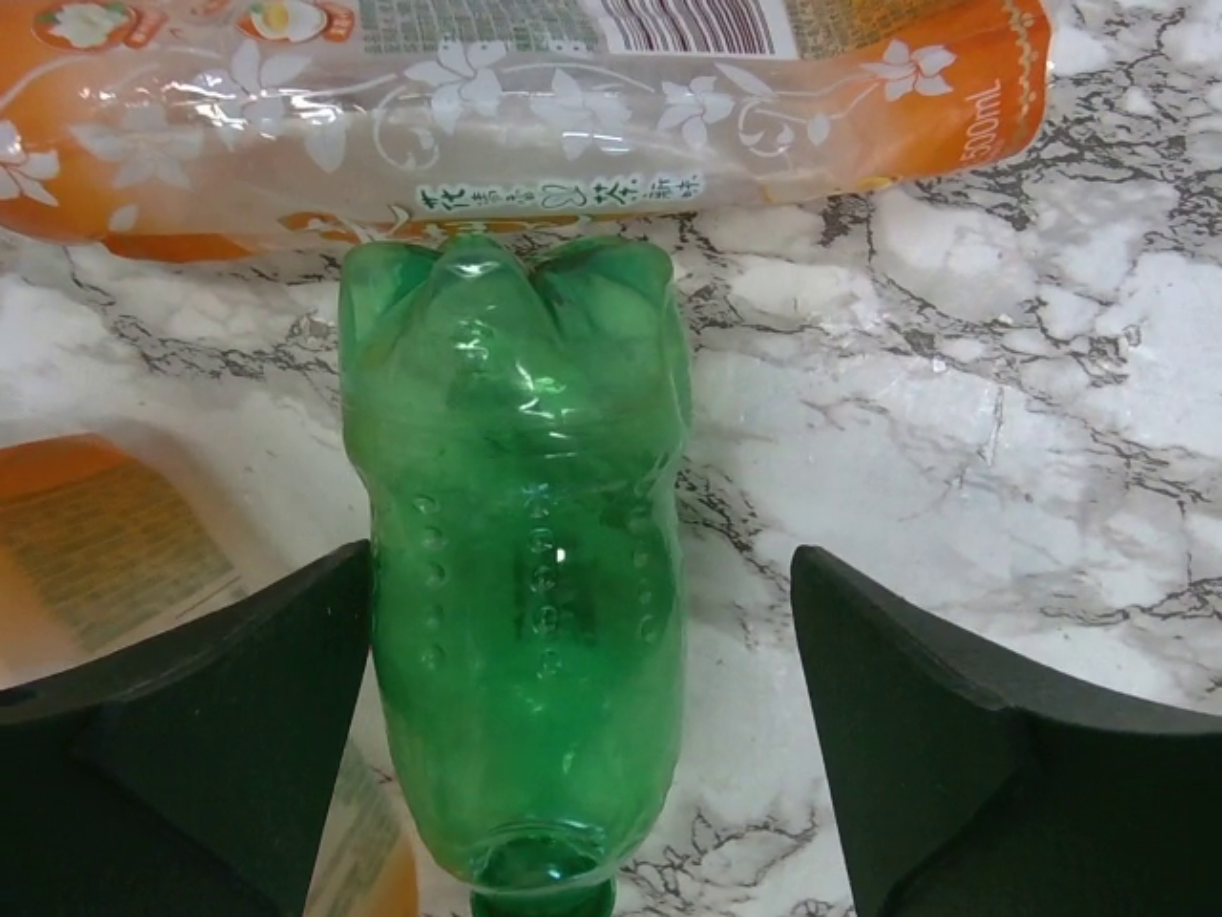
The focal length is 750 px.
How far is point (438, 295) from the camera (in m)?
0.105
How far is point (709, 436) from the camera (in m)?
0.172
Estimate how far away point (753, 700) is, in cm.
18.2
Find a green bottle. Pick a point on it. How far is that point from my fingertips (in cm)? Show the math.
Where the fingertips would meet: at (583, 563), depth ~ 14.9 cm
Green bottle: at (520, 392), depth ~ 10.7 cm
Ahead = object depth - fingertip depth = 10.7 - 14.9 = -4.2 cm
Right of the fingertips ~ -0.7 cm
Down from the fingertips ~ -3.0 cm
Straight-line distance = sqrt(ahead**2 + right**2 + down**2) = sqrt((-4.2)**2 + (-0.7)**2 + (-3.0)**2) = 5.2 cm
